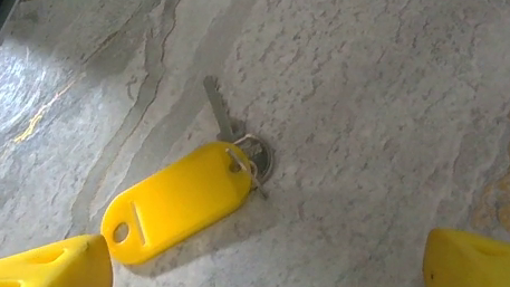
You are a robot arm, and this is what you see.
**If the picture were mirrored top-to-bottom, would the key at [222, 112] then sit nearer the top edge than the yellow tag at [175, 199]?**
No

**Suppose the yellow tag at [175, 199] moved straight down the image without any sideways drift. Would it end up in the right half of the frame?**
No

